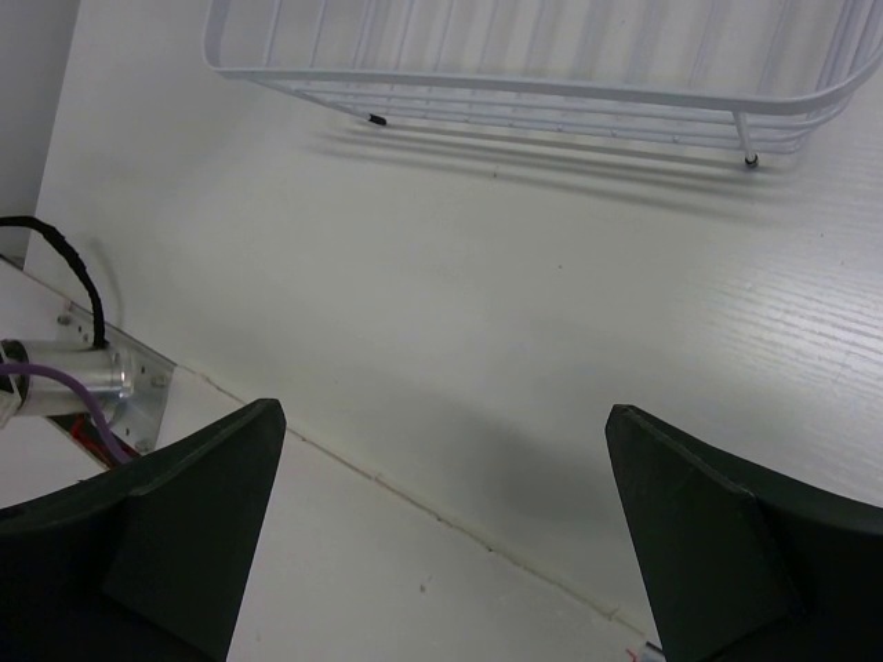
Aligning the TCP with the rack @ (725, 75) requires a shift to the right.
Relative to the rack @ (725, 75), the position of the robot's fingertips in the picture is lower.
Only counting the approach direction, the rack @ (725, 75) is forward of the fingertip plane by 0.185 m.
